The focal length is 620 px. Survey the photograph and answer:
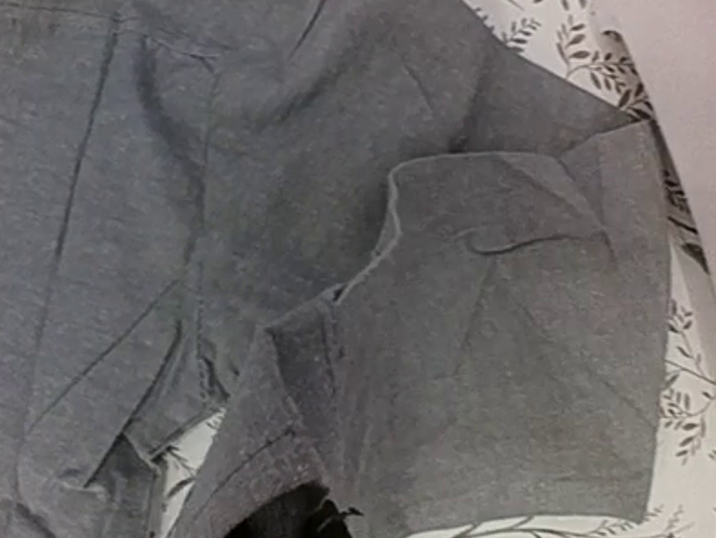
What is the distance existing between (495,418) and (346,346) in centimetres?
6.5

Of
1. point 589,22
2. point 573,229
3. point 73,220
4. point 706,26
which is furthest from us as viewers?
point 589,22

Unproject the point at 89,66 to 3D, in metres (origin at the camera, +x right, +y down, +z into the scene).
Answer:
(-0.112, -0.085, 0.234)

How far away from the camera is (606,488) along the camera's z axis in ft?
0.769

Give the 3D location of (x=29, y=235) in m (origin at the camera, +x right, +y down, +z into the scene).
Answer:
(-0.129, -0.012, 0.221)

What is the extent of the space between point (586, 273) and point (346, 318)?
0.101m

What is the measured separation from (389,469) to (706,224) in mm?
161

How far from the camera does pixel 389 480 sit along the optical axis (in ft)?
0.735

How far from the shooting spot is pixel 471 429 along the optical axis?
23.0 cm

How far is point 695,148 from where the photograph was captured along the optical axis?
0.737 ft

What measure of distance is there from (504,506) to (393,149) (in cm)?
14.9

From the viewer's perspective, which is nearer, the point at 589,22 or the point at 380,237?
the point at 380,237

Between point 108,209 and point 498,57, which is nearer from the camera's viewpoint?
point 108,209

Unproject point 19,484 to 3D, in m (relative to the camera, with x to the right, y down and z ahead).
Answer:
(-0.129, 0.088, 0.207)

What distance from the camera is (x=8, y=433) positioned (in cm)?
20.9

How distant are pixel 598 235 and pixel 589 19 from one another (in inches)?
4.30

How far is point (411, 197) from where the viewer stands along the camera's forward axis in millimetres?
237

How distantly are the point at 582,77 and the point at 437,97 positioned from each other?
7.6 centimetres

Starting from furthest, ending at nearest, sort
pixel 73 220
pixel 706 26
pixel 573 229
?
pixel 573 229 → pixel 73 220 → pixel 706 26

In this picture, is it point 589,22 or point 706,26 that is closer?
point 706,26

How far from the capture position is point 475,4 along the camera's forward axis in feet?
0.860

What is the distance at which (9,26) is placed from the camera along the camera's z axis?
231mm

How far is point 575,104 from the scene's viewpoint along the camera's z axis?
261 mm
